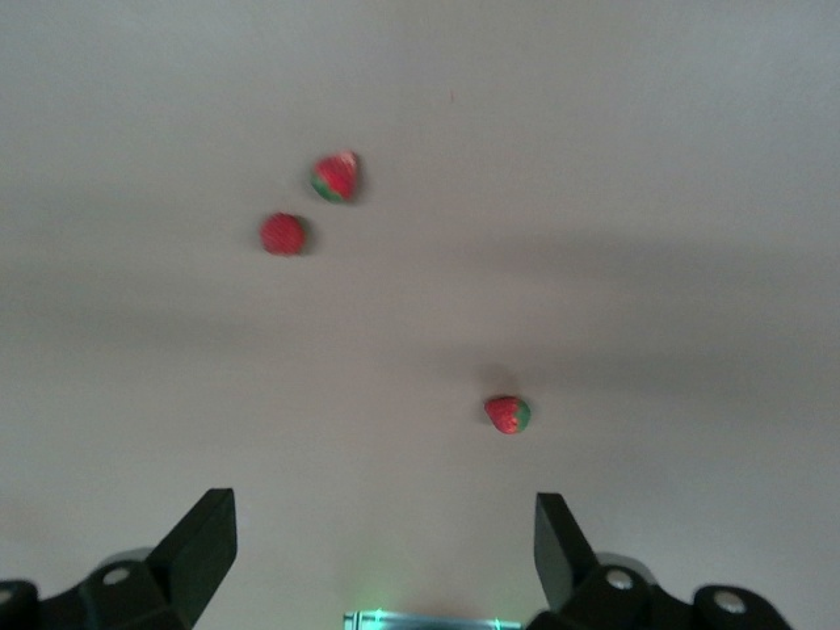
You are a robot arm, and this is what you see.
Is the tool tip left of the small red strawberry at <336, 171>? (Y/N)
N

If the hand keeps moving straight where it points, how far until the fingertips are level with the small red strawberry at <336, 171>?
20.5 centimeters

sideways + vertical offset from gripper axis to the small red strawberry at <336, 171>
left: 4.7 centimeters, up: 13.8 centimeters

